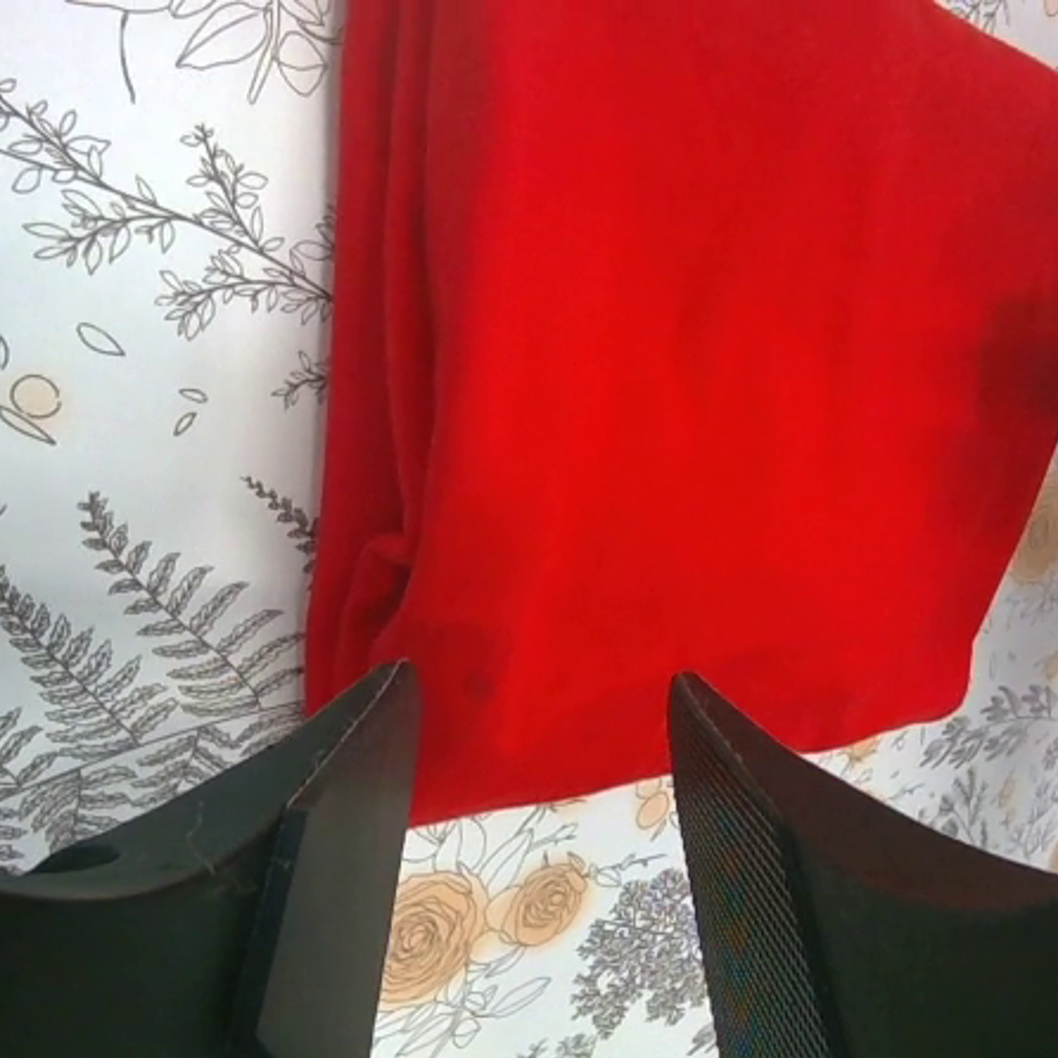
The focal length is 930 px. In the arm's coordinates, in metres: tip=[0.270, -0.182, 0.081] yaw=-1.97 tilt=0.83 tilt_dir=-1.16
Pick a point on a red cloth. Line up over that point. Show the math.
Red cloth: pixel (712, 285)
Where the gripper would land: (429, 629)
Error right in the picture ≈ 0.074 m
Error up in the picture ≈ 0.062 m
Picture right, in the arm's axes = (cos(yaw), sin(yaw)) = (cos(-1.97), sin(-1.97)) = (-0.389, -0.921)
Picture up, in the arm's axes = (-sin(yaw), cos(yaw)) = (0.921, -0.389)
Move = error right × picture right + error up × picture up = 0.074 × (-0.389, -0.921) + 0.062 × (0.921, -0.389) = (0.028, -0.092) m
Goal = tip + move = (0.270, -0.182) + (0.028, -0.092) = (0.298, -0.274) m
Distance to move = √(0.028² + (-0.092)²) = 0.096 m
Lined up before moving (within 0.02 m)? 0.096 ≥ 0.02, so no
